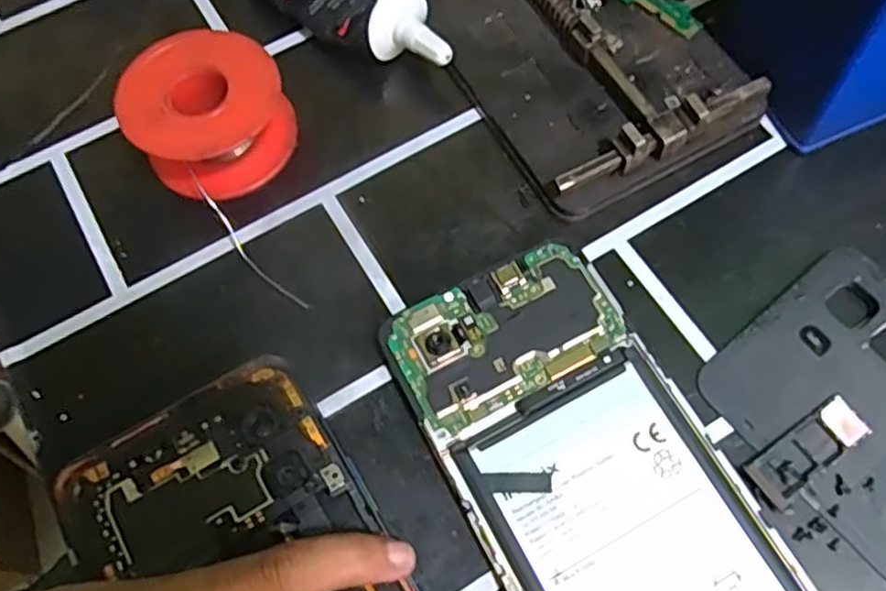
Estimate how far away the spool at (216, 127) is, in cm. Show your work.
Edge pixels: (114, 115), (295, 115)
True size ≈ 6.4 cm
Apparent size = 295 − 114 = 181 px
Focal length ≈ 720 px
Depth = focal length × true size ÷ apparent size = 720 × 6.4 ÷ 181 = 25.5 cm
